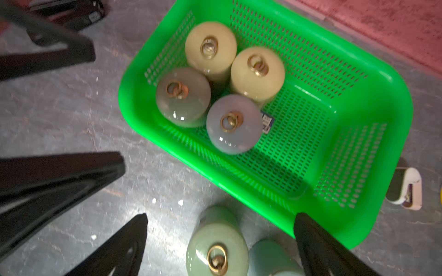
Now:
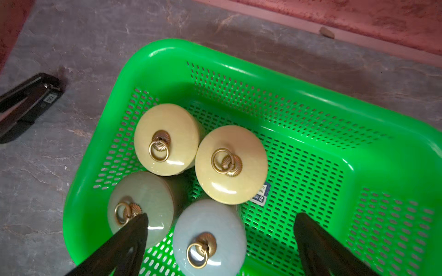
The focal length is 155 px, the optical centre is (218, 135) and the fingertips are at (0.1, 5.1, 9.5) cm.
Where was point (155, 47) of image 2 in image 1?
out of view
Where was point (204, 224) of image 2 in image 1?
[235, 106]
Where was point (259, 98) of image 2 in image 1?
[284, 41]
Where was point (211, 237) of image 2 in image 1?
[239, 114]
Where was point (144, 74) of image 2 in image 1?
[197, 2]
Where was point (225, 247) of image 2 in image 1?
[249, 122]
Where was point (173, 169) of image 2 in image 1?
[215, 68]
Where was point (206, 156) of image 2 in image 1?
[242, 61]
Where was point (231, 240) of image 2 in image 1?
[252, 121]
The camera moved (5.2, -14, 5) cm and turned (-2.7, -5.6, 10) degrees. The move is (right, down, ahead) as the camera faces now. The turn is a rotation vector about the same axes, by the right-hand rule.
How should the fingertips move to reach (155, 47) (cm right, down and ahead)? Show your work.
In image 1: out of view, so can't triangulate
Depth ≈ 19.1 cm
Right of the camera ≈ -7.8 cm
Down from the camera ≈ -10.1 cm
From the fingertips = (right, down, depth) - fingertips = (-7.8, -10.1, 19.1) - (0.1, 5.1, 9.5) = (-7.9, -15.2, 9.6) cm
Would the fingertips close on that exact spot? no
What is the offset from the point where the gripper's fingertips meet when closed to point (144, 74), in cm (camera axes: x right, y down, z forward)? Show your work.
In image 1: (197, 2)
Lens distortion: small, but non-square pixels can throw off triangulation
Depth ≈ 20.7 cm
Right of the camera ≈ -9.8 cm
Down from the camera ≈ -7.7 cm
From the fingertips = (right, down, depth) - fingertips = (-9.8, -7.7, 20.7) - (0.1, 5.1, 9.5) = (-9.9, -12.8, 11.2) cm
Would the fingertips close on that exact spot? no
